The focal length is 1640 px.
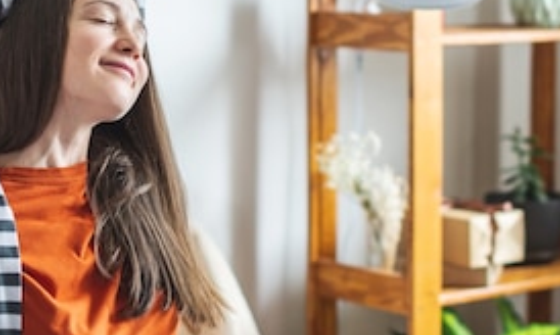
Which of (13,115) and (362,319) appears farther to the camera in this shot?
(362,319)

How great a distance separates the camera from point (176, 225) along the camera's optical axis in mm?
1888

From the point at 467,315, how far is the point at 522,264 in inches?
15.0

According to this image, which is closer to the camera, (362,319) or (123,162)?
(123,162)

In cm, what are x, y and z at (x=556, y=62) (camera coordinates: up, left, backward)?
(21, -54, -324)

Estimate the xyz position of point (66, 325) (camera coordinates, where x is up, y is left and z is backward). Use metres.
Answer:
(-0.16, 0.22, -1.70)

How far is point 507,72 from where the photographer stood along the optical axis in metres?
3.24

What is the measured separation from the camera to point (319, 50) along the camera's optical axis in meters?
2.85

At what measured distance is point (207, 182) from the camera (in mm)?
2825

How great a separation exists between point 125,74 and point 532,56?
5.09ft

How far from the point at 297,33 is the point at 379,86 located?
0.23m

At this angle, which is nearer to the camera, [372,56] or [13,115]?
[13,115]

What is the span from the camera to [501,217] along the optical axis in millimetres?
2789

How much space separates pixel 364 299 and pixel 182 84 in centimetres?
47

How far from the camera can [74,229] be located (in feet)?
5.83

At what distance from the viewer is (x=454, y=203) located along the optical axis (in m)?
2.88

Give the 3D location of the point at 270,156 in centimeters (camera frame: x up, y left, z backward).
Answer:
(2, 2, -290)

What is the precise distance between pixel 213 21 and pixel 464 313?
881 millimetres

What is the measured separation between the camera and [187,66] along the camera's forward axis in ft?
9.06

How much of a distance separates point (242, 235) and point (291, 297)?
16 centimetres

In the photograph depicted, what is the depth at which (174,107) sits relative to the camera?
2.76 meters
